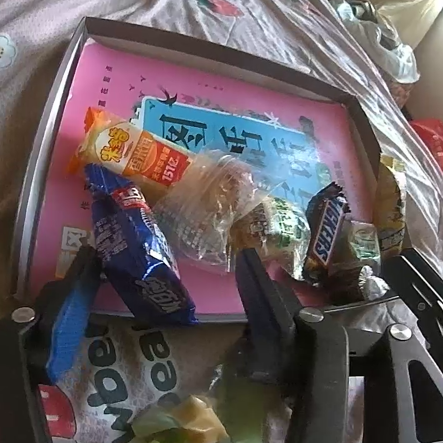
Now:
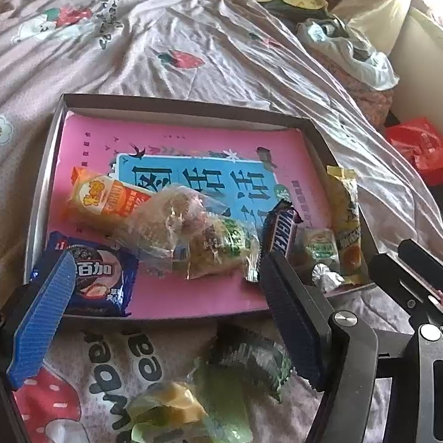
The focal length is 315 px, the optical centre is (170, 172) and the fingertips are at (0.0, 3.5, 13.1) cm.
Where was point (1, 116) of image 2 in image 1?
[5, 34]
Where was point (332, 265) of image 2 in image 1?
[375, 267]
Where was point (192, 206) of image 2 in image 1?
[242, 178]
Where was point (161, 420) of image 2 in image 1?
[173, 440]
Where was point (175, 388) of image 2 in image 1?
[195, 405]
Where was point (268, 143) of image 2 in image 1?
[311, 113]
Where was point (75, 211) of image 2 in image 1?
[88, 165]
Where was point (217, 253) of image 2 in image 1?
[266, 241]
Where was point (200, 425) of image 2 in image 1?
out of view
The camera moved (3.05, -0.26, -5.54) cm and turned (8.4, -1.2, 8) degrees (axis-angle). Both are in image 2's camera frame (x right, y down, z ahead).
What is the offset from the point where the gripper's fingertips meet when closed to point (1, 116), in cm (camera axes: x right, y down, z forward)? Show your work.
Match in image 1: (5, 34)
Lens distortion: too large to triangulate
Depth ~ 28.6 cm
Right of the camera ~ -17.4 cm
Down from the camera ~ -5.8 cm
Offset = (right, down, depth) - fingertips = (-17.4, -5.8, 28.6) - (0.0, 3.5, 13.1) = (-17.4, -9.3, 15.5) cm
Between the fingers? no
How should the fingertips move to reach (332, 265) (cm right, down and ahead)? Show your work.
Match in image 1: (375, 267)
Lens distortion: too large to triangulate
Depth ~ 23.6 cm
Right of the camera ~ 13.9 cm
Down from the camera ~ 8.0 cm
Offset = (right, down, depth) - fingertips = (13.9, 8.0, 23.6) - (0.0, 3.5, 13.1) = (13.9, 4.5, 10.5) cm
Between the fingers? no
